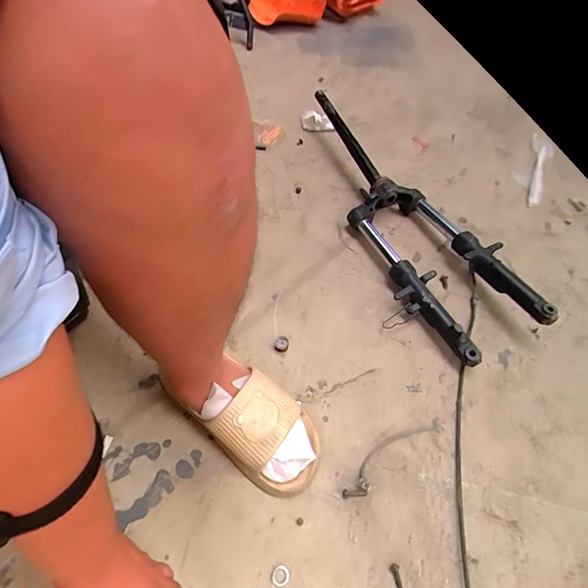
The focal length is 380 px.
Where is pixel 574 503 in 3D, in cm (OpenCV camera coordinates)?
(39.6, 29.6, 53.2)

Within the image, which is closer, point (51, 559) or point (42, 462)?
point (42, 462)

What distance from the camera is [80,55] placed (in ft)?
0.463

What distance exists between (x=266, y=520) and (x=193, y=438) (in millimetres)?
153

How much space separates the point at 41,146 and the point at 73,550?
29.5cm

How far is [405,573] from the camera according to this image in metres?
0.482

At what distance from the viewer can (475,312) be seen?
0.703m

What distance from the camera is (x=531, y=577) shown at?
0.487 meters

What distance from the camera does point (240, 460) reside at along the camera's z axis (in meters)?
0.517

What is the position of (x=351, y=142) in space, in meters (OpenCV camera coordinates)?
(0.124, -0.325, 0.808)

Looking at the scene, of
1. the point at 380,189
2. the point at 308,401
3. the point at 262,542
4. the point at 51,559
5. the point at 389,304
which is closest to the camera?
the point at 51,559

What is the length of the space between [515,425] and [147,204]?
0.640m

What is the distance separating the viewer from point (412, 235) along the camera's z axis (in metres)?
0.795

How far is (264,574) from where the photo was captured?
475mm

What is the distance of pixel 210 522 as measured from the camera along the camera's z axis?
0.505m

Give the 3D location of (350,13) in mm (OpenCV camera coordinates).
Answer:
(180, -891, 1196)

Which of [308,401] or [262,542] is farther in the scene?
[308,401]

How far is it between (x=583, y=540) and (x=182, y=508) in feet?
1.787

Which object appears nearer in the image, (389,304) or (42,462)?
(42,462)

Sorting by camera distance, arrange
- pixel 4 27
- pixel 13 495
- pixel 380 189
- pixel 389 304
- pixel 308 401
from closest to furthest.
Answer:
pixel 4 27, pixel 13 495, pixel 308 401, pixel 389 304, pixel 380 189

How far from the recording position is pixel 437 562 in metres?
0.488

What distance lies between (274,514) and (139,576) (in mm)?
211

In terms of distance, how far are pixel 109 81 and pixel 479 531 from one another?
2.090ft
